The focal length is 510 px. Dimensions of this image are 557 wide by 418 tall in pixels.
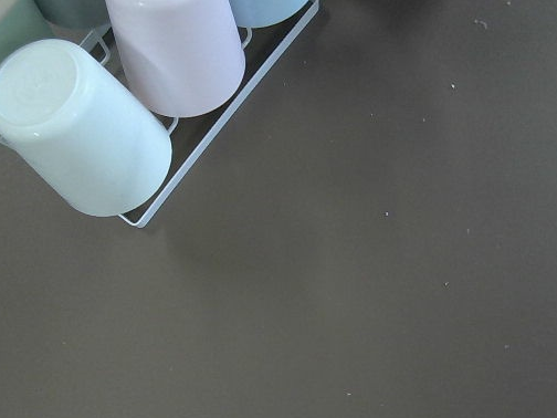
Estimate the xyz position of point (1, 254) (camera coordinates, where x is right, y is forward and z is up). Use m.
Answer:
(-0.219, 0.403, -0.036)

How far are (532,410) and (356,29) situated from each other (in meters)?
0.31

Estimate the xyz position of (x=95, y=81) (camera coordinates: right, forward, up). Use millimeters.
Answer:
(-89, 251, 62)

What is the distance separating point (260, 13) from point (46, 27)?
0.14 m

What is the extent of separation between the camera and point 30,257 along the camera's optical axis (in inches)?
15.77

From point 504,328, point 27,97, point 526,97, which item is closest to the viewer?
point 27,97

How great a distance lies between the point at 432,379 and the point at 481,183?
0.15 meters

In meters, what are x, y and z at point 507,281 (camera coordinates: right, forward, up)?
(0.166, 0.373, -0.053)

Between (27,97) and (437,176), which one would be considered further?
(437,176)

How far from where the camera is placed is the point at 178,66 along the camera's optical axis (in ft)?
0.93

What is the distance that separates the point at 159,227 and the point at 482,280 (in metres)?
0.24

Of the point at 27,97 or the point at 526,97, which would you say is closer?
the point at 27,97

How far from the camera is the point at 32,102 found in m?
0.25

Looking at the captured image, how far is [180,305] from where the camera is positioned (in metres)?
0.39

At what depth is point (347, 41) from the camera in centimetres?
41.1

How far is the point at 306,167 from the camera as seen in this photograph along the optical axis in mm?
397

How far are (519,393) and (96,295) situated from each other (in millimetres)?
319

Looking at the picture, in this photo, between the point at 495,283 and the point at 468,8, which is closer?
the point at 495,283

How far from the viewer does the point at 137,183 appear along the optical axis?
0.964 feet

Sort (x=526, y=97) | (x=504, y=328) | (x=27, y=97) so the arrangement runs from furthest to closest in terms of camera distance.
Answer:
(x=526, y=97) → (x=504, y=328) → (x=27, y=97)

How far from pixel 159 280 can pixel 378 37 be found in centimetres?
25.4

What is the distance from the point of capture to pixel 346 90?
0.41 meters

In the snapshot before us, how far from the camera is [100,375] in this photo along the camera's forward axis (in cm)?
38.2
